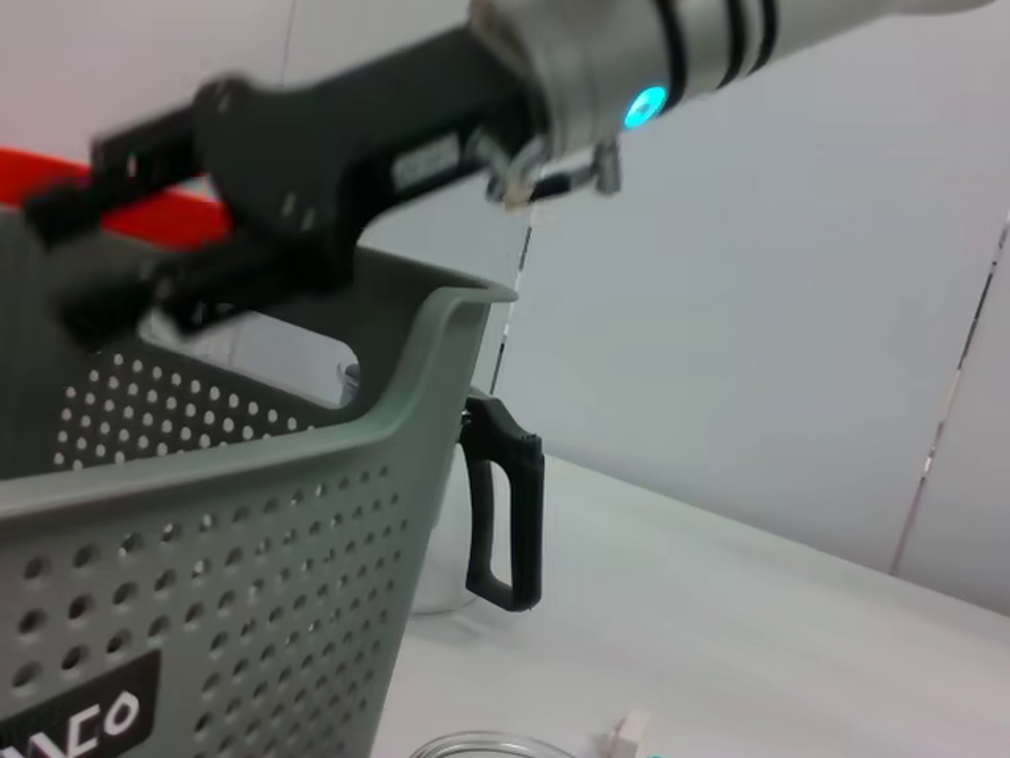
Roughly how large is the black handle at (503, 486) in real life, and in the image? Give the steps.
Real size ≈ 10.6 cm
Opposite edges: (499, 402), (510, 610)
Size in the image = √((510 − 499)² + (610 − 402)²) = 208 px
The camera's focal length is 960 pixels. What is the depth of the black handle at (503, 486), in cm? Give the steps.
Depth = focal length × real size ÷ size in the image = 960 × 10.6 ÷ 208 = 48.9 cm
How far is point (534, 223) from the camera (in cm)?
88.1
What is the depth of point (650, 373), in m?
0.854
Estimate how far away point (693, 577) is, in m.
0.659
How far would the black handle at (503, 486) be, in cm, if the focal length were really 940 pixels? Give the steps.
Depth = focal length × real size ÷ size in the image = 940 × 10.6 ÷ 208 = 47.9 cm
